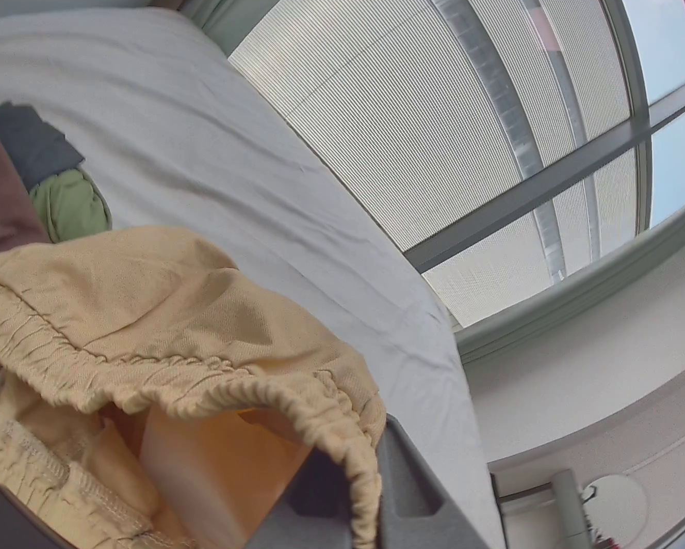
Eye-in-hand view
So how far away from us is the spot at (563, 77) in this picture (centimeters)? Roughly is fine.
84

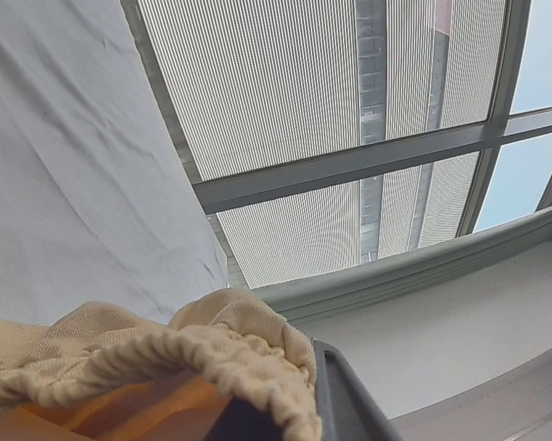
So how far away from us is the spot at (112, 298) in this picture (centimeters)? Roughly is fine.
57

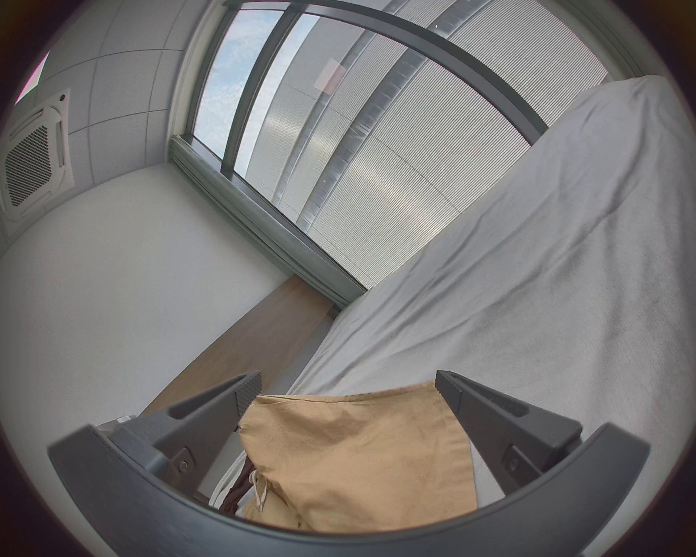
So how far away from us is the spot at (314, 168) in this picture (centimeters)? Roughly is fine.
110

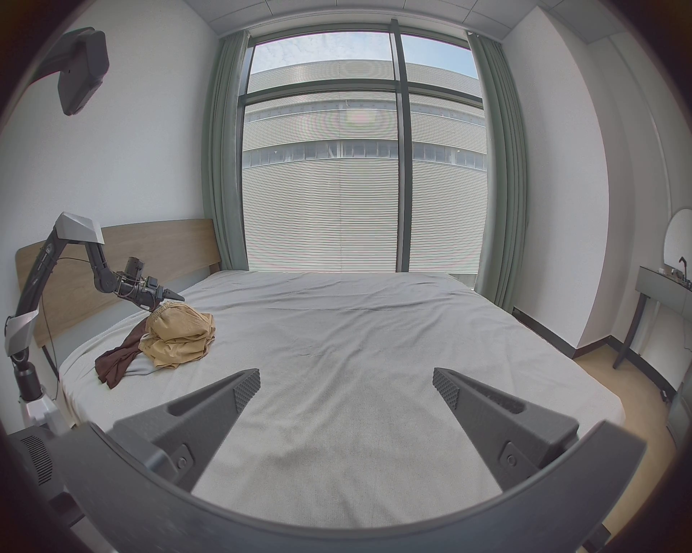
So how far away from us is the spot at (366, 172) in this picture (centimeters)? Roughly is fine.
142

